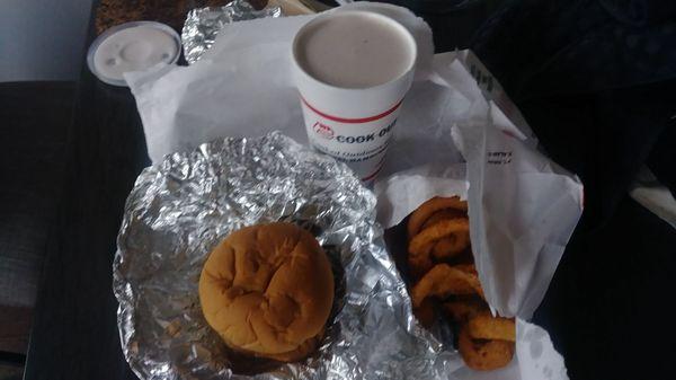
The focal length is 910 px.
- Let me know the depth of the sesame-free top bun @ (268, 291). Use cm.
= 66
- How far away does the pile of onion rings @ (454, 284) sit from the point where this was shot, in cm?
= 70
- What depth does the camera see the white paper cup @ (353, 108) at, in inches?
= 25
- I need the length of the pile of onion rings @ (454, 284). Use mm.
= 136
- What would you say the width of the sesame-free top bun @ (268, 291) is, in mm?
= 104
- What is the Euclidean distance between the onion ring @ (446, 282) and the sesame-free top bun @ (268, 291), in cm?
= 14
